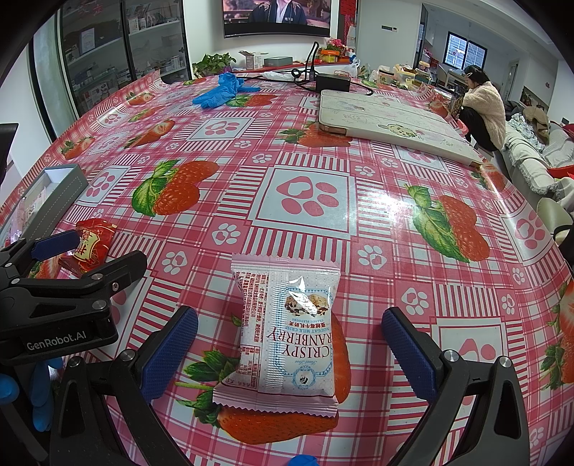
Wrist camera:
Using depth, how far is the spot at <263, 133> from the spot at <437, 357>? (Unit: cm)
My estimate is 25 cm.
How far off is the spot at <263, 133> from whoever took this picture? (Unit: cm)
The camera is 23 cm from the spot at <263, 133>.
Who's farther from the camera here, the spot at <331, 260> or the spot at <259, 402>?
The spot at <331, 260> is more distant.
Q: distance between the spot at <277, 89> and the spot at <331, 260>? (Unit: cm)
I'd say 39 cm.
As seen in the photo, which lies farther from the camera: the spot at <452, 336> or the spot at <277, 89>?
The spot at <277, 89> is further.
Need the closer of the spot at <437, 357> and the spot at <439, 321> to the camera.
The spot at <437, 357> is the nearer one.
